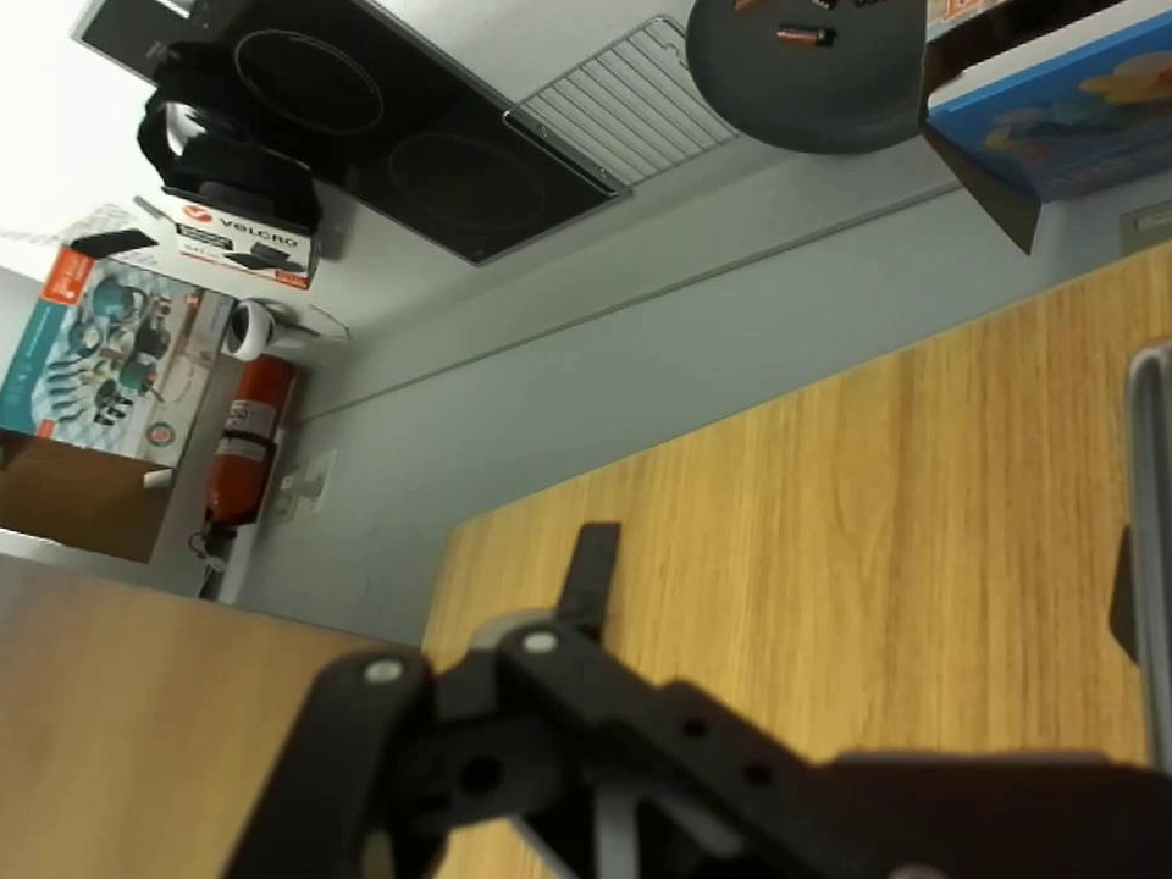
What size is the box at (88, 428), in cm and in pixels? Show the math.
Physical span: about 45.7 cm
Edge pixels: (51, 538), (144, 268)
Span in the image = sqrt((144 - 51)^2 + (538 - 268)^2) = 286 px
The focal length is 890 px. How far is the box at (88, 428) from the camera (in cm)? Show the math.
Distance = focal length * physical span / span in the image = 890 * 45.7 / 286 = 142.2 cm
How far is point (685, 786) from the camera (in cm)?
8.4
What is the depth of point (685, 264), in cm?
107.8
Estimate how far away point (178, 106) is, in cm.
101.0
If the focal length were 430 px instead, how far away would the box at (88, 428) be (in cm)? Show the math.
Distance = focal length * physical span / span in the image = 430 * 45.7 / 286 = 68.7 cm
